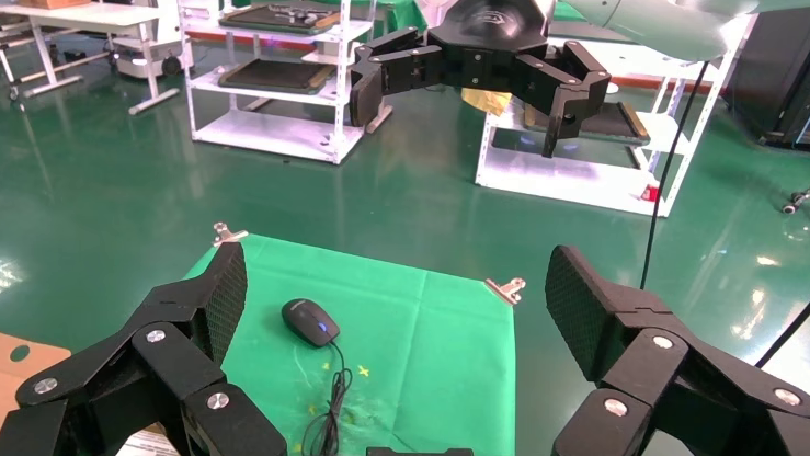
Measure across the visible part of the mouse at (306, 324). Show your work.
Real size ≈ 5.2 cm
Endpoints: (297, 334), (322, 309)
Size in the image = √((322 − 297)² + (334 − 309)²) = 35 px
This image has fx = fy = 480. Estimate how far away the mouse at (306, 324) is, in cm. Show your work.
Distance from the camera = focal length × real size ÷ size in the image = 480 × 5.2 ÷ 35 = 71.3 cm
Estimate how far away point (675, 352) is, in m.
0.10
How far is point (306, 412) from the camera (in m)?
0.62
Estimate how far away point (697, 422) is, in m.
0.10
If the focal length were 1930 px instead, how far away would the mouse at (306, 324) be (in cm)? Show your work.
Distance from the camera = focal length × real size ÷ size in the image = 1930 × 5.2 ÷ 35 = 286.7 cm
